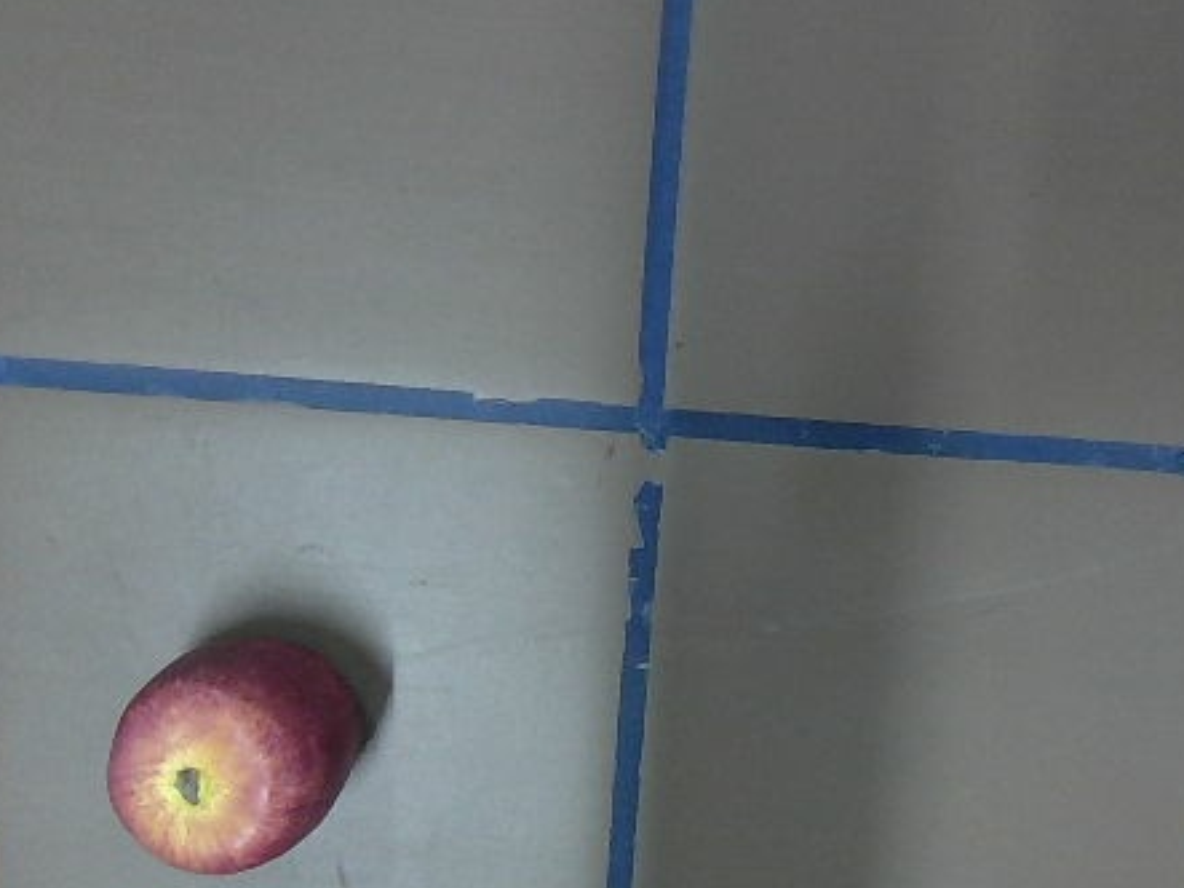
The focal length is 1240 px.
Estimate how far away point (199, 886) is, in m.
0.47
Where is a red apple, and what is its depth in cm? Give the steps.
Location: (233, 752)
Edges: (142, 845), (329, 658)
Apparent span = √((329 − 142)² + (845 − 658)²) = 264 px
Real span ≈ 8.5 cm
Depth = focal length × real span ÷ apparent span = 1240 × 8.5 ÷ 264 = 39.9 cm
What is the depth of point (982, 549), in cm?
46.2
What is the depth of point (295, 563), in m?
0.45
